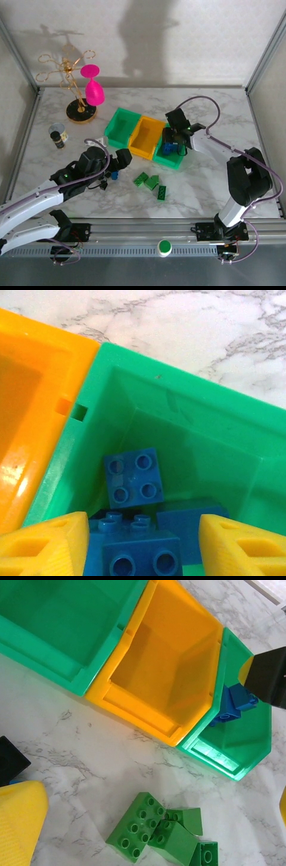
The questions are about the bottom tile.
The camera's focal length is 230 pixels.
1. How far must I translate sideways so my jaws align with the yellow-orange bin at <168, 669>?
right by 0.5cm
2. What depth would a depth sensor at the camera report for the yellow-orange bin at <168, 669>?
approx. 34.8cm
